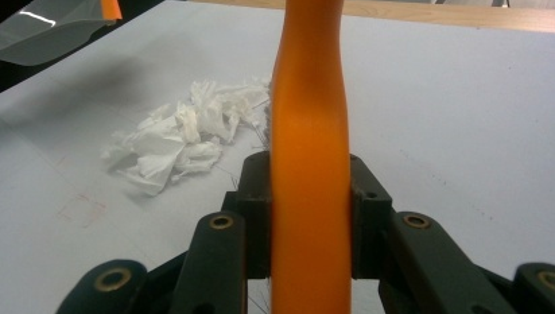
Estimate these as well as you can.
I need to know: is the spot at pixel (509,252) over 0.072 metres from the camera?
Yes
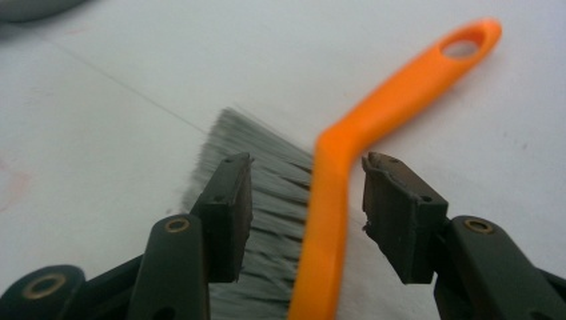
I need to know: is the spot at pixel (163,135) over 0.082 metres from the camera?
Yes
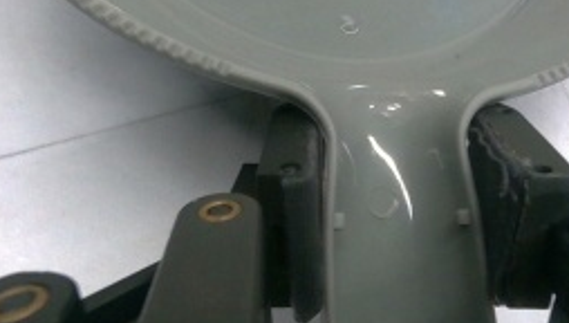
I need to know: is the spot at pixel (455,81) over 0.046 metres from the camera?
Yes
